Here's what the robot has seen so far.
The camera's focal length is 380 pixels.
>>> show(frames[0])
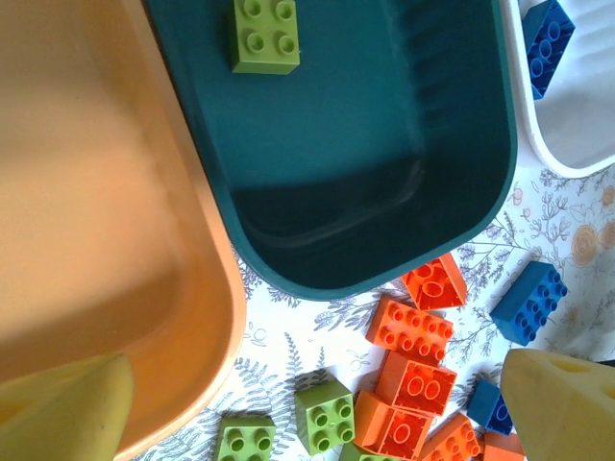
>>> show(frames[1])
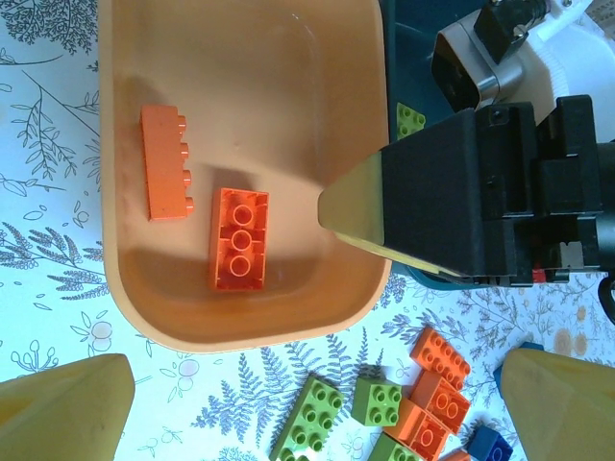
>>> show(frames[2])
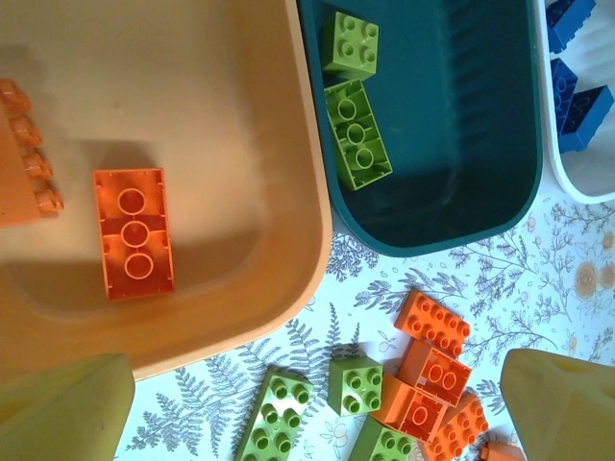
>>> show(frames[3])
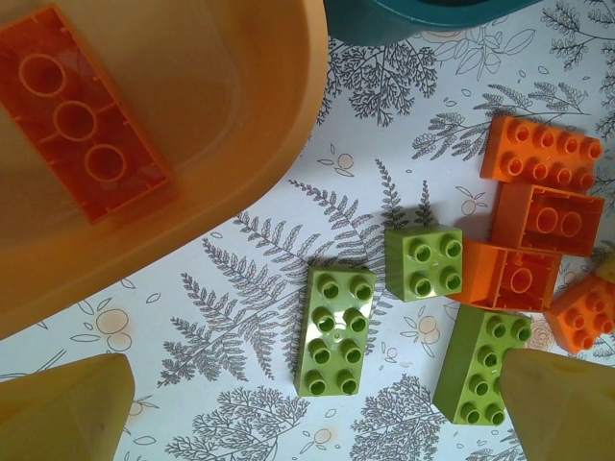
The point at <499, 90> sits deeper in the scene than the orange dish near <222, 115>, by 1.4 inches.
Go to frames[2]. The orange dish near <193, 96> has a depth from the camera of 8.3 inches.
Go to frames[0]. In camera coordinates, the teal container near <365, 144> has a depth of 9.2 inches.
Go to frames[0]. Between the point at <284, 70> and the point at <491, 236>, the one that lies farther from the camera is the point at <491, 236>.
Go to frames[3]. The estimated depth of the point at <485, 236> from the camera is 8.0 inches.
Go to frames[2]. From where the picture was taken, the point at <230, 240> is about 8.8 inches away.
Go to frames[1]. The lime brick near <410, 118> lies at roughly 12.3 inches from the camera.
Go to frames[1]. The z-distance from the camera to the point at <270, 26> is 10.8 inches.
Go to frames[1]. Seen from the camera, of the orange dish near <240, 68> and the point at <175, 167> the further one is the orange dish near <240, 68>.
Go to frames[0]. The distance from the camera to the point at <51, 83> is 6.4 inches.
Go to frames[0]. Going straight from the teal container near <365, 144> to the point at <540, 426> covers 7.2 inches.
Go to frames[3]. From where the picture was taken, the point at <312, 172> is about 6.8 inches away.
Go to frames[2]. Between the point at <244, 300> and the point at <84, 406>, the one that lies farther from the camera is the point at <244, 300>.
